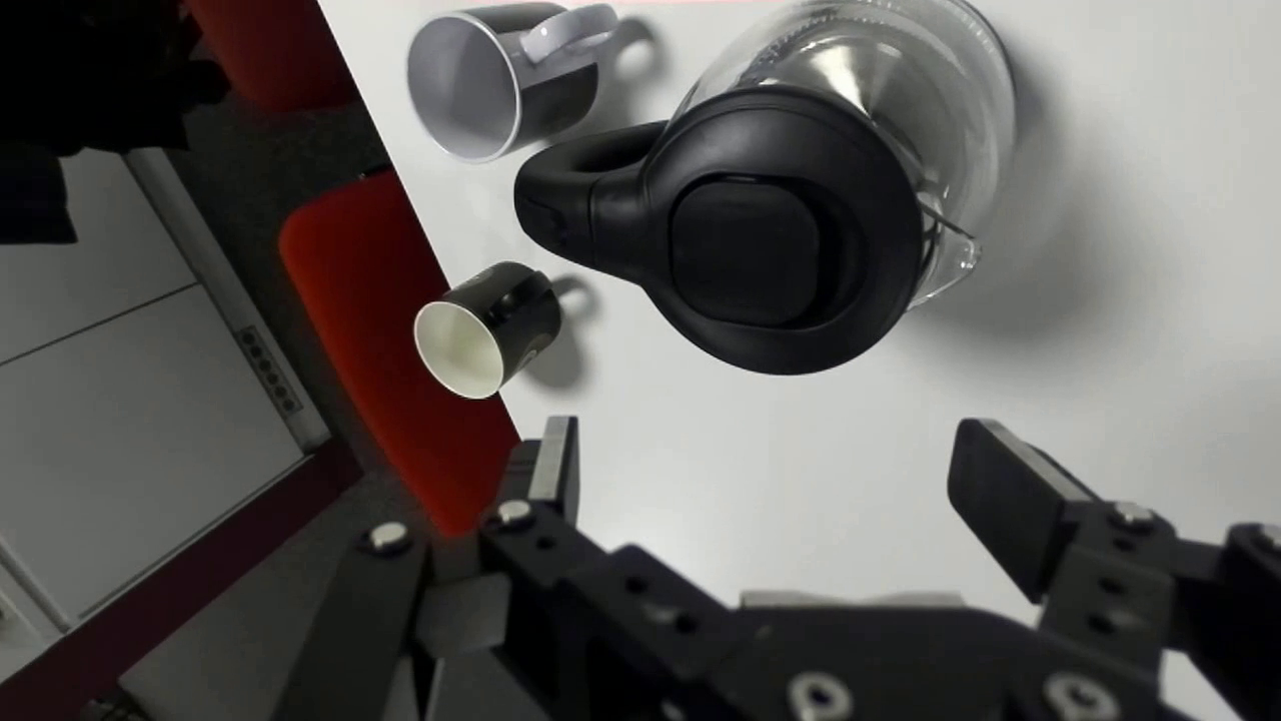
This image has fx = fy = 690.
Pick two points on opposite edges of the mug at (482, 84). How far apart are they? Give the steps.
Actual size ~ 12.4 cm
Edges: (410, 91), (597, 73)
Apparent size = sqrt((597 - 410)**2 + (91 - 73)**2) = 188 px
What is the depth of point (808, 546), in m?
0.597
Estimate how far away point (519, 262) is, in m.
0.594
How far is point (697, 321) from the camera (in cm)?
27.6
